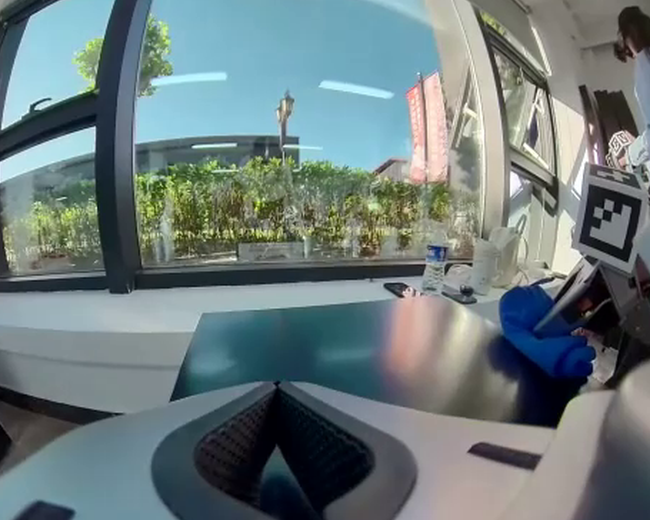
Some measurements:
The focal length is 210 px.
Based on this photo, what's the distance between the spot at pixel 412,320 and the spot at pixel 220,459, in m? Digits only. 0.301
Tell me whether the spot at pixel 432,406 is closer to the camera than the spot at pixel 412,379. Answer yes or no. yes
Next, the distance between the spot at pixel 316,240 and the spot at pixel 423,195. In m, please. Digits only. 0.545
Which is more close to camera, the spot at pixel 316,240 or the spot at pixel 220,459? spot at pixel 220,459
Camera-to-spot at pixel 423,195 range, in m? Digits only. 0.967
